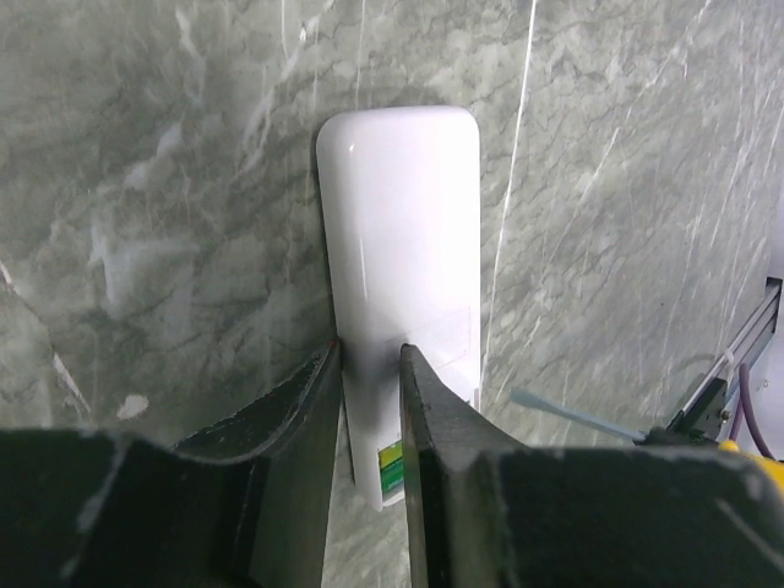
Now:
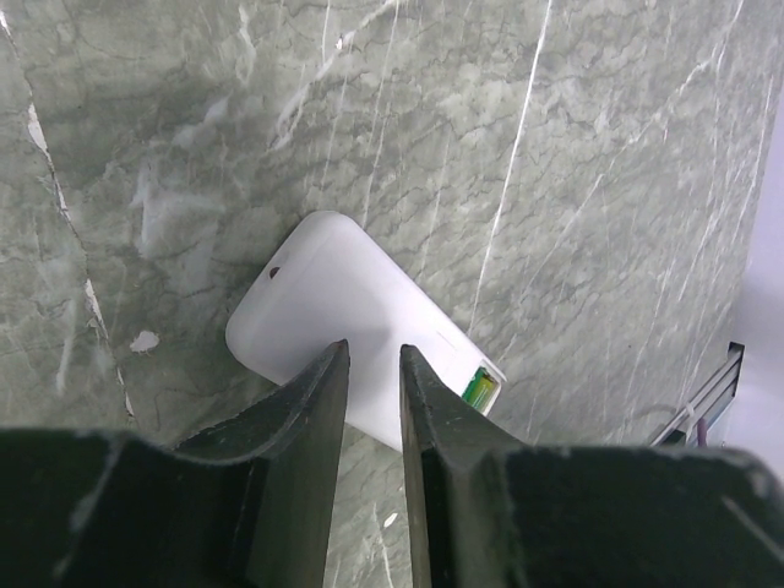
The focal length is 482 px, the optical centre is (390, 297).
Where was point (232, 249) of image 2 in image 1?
[214, 289]
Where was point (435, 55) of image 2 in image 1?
[417, 27]
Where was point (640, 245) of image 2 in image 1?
[665, 196]
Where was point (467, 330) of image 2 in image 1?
[487, 322]
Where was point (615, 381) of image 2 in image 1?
[649, 342]
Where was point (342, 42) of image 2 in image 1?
[306, 31]
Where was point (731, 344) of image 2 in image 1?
[769, 280]
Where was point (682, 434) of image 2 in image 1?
[723, 381]
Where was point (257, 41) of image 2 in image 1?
[204, 49]
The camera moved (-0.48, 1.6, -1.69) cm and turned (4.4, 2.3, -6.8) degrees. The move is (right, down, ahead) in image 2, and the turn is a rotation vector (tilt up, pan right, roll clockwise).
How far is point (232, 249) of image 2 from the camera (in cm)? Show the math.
Same point in image 1: (214, 289)
Lens distortion: small
Without the rotation = (214, 289) rotated by (-4.4, -2.3, 6.8) degrees = (192, 304)
Shift in y = 304 - 249 = 55 px
Pixels from centre = 304 - 297 = 7 px
Depth = (focal length * move down - pixels from centre * move ahead) / shift = (482 * 1.6 - 7 * (-1.69)) / 55 = (771.2 - (-11.83)) / 55 = 783.03 / 55 = 14.2 cm
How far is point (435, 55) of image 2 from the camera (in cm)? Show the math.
Same point in image 1: (417, 27)
Lens distortion: small
Without the rotation = (417, 27) rotated by (-4.4, -2.3, 6.8) degrees = (425, 78)
Shift in y = 78 - 55 = 23 px
Pixels from centre = 78 - 297 = -219 px
Depth = (focal length * move down - pixels from centre * move ahead) / shift = (482 * 1.6 - (-219) * (-1.69)) / 23 = (771.2 - 370.11) / 23 = 401.09 / 23 = 17.4 cm
